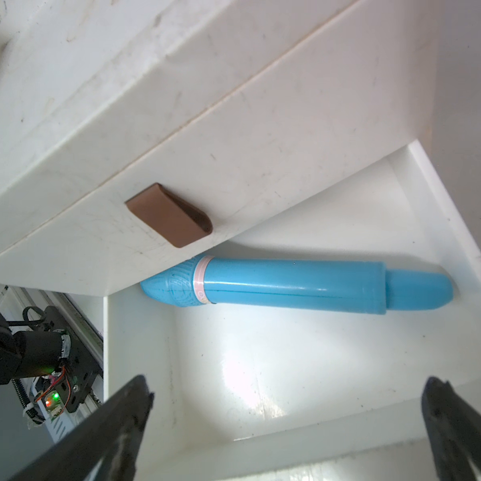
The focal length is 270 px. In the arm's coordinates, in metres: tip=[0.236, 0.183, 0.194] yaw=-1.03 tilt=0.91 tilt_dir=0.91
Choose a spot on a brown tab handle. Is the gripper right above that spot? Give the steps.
Brown tab handle: pixel (168, 214)
Going straight down, the gripper lands at: (350, 372)
Gap right in the image ≈ -0.052 m
Gap up in the image ≈ 0.069 m
Image right, in the arm's axes = (cos(yaw), sin(yaw)) = (cos(-1.03), sin(-1.03)) = (0.515, -0.857)
Image up, in the arm's axes = (-sin(yaw), cos(yaw)) = (0.857, 0.515)
Move = gap right * image right + gap up * image up = -0.052 * (0.515, -0.857) + 0.069 * (0.857, 0.515) = (0.032, 0.080) m
New position = tip + move = (0.236, 0.183) + (0.032, 0.080) = (0.268, 0.263) m
Distance to move = sqrt(0.032^2 + 0.080^2) = 0.086 m
Lined up (within 0.02 m)? 0.086 >= 0.02, so no
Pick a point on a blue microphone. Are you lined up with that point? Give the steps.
Blue microphone: pixel (294, 287)
Going straight down, the gripper lands at: (350, 372)
Gap right in the image ≈ -0.024 m
Gap up in the image ≈ 0.051 m
Image right, in the arm's axes = (cos(yaw), sin(yaw)) = (cos(-1.03), sin(-1.03)) = (0.515, -0.857)
Image up, in the arm's axes = (-sin(yaw), cos(yaw)) = (0.857, 0.515)
Move = gap right * image right + gap up * image up = -0.024 * (0.515, -0.857) + 0.051 * (0.857, 0.515) = (0.031, 0.047) m
New position = tip + move = (0.236, 0.183) + (0.031, 0.047) = (0.267, 0.230) m
Distance to move = sqrt(0.031^2 + 0.047^2) = 0.056 m
Lined up (within 0.02 m)? 0.056 >= 0.02, so no
